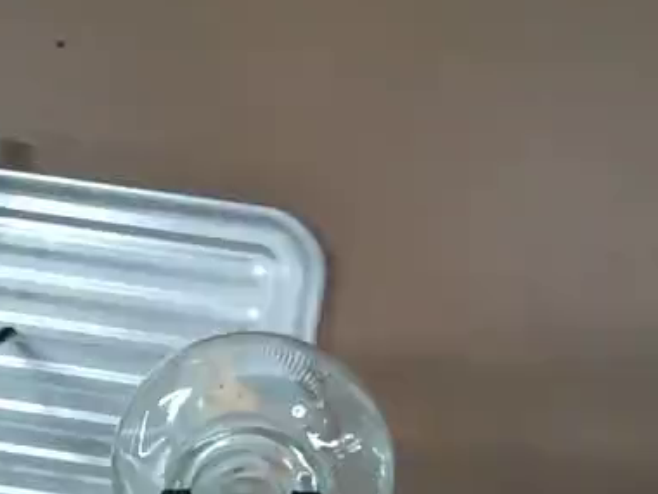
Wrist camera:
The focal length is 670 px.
<question>Is the gap between the camera and the spot at (30, 399) smaller than 25 inches?</question>
<answer>yes</answer>
<question>At what distance from the camera does the spot at (511, 411) appear?</question>
<answer>12.1 inches</answer>
<question>Estimate the camera's range to the spot at (298, 174).</question>
<answer>11.9 inches</answer>
<question>Determine the distance from the spot at (511, 411) to the spot at (149, 342).</question>
<answer>6.6 inches</answer>
<question>how far away is the spot at (587, 491) from the camera in this shot</question>
<answer>12.2 inches</answer>
